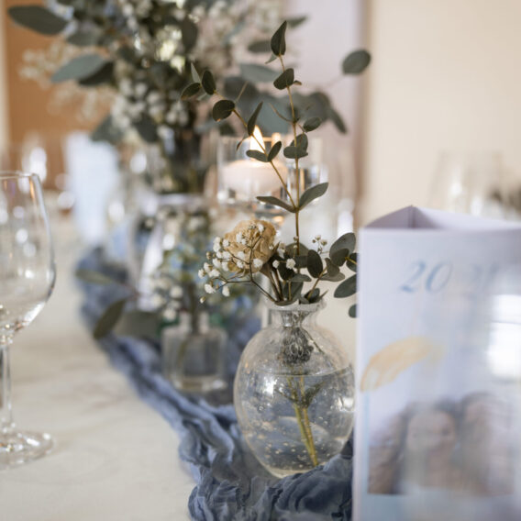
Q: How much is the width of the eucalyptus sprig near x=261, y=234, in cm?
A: 8.3
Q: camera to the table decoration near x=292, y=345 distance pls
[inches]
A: 27.9
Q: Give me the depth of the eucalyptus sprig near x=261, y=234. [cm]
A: 68.5
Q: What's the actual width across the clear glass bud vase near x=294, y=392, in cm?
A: 8.4
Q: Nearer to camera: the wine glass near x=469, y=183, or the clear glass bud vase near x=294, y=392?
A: clear glass bud vase
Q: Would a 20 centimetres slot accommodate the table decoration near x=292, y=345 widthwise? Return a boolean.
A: true
